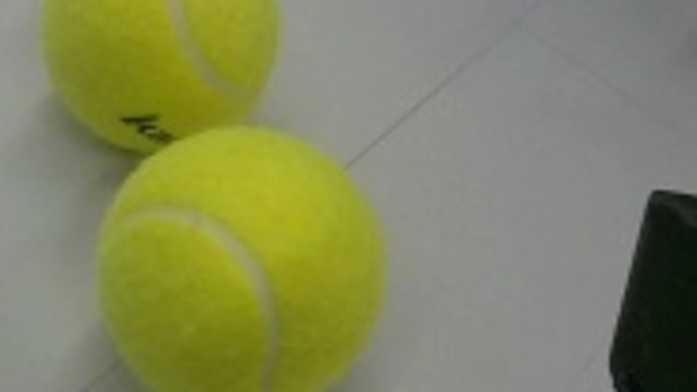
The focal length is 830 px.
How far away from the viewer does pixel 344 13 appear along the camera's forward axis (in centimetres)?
31.4

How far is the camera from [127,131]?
8.67 inches

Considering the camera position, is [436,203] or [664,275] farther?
[436,203]

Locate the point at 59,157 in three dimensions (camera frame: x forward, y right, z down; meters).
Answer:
(0.238, -0.086, -0.012)

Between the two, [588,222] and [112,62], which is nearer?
[112,62]

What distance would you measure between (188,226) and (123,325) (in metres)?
0.027

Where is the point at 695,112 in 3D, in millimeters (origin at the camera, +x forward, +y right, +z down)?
(333, 124, -29)

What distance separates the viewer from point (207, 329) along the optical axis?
161 mm

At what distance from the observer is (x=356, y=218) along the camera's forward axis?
0.591 feet

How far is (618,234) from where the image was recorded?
11.16 inches

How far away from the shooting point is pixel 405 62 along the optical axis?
1.006 ft

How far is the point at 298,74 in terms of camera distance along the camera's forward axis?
0.288m

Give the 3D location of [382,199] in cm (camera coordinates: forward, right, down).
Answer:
(26.3, 1.0, 0.2)

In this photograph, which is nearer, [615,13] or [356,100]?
[356,100]

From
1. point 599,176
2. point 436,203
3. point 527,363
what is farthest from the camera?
point 599,176

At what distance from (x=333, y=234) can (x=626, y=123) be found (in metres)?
0.180

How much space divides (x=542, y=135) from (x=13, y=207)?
0.179 m

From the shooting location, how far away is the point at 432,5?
33.1 centimetres

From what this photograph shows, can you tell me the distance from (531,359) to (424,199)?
0.194ft

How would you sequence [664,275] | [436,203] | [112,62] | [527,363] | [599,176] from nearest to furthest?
[664,275] → [112,62] → [527,363] → [436,203] → [599,176]

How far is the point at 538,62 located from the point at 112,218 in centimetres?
19.8

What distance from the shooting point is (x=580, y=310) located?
25.9 centimetres
